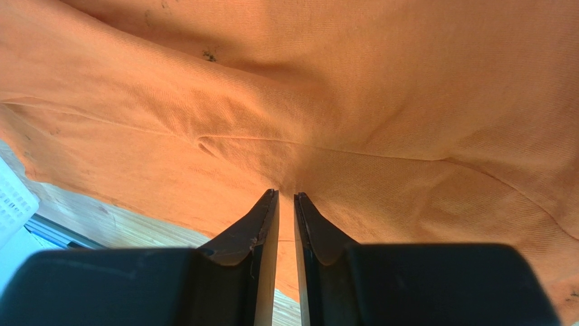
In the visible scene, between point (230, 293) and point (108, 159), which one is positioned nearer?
point (230, 293)

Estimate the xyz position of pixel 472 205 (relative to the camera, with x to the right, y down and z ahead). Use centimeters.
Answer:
(8.4, 1.9, 13.0)

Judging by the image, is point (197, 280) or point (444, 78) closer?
point (197, 280)

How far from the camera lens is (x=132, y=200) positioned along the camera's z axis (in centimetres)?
32.1

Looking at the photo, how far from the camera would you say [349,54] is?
123 mm

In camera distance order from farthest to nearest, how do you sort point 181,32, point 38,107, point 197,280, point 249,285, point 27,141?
point 27,141 → point 38,107 → point 181,32 → point 249,285 → point 197,280

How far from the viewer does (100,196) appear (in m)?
0.351

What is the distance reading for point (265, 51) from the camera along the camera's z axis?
0.142m

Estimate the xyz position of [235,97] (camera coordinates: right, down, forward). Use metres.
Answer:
(-0.027, -0.036, 0.160)

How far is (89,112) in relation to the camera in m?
0.246

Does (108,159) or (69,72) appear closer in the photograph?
(69,72)

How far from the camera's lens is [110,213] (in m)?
0.382

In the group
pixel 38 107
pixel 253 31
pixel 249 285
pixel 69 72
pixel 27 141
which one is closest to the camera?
pixel 249 285

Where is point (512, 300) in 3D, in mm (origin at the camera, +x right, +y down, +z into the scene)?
(24, 15, 30)

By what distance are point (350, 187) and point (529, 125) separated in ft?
0.255

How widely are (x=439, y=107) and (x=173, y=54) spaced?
138 millimetres

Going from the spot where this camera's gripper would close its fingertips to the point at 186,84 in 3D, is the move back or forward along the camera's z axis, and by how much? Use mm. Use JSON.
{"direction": "forward", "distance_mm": 25}

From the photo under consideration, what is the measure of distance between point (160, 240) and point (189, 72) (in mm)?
264

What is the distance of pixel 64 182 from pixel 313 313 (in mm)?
435

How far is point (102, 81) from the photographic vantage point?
0.702 feet

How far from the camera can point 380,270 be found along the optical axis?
33 mm

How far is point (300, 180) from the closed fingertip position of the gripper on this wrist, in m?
0.024

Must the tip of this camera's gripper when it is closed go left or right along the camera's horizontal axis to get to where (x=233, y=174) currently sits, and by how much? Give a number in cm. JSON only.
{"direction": "left", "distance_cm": 3.8}

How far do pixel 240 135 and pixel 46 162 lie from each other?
0.340 m

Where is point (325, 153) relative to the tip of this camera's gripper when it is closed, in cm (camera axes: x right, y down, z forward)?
(2.2, -2.2, 0.4)

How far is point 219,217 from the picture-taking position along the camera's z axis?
10.28 inches

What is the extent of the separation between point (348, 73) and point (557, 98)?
0.073 m
